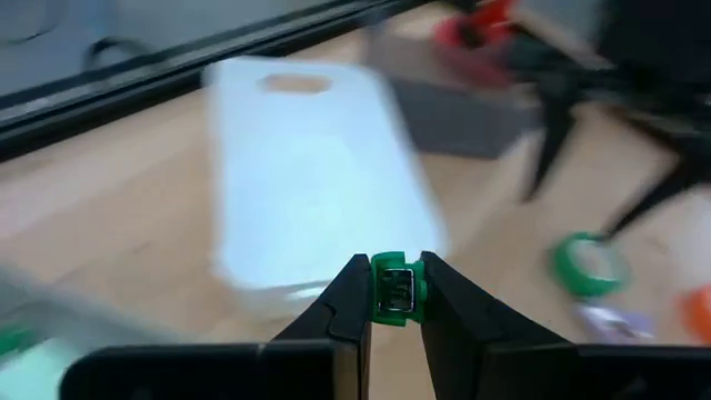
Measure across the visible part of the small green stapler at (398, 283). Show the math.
Actual span ~ 1.9 cm
Endpoints: (398, 251), (400, 325)
Apparent span = sqrt((400 - 398)**2 + (325 - 251)**2) = 74 px
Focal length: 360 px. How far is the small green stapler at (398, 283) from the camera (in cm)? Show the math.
Depth = focal length * actual span / apparent span = 360 * 1.9 / 74 = 9.2 cm
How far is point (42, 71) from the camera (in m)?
1.409
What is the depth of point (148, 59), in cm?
157.7
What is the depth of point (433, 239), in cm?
23.3
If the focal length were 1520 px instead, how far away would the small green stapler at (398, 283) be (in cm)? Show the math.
Depth = focal length * actual span / apparent span = 1520 * 1.9 / 74 = 39.0 cm
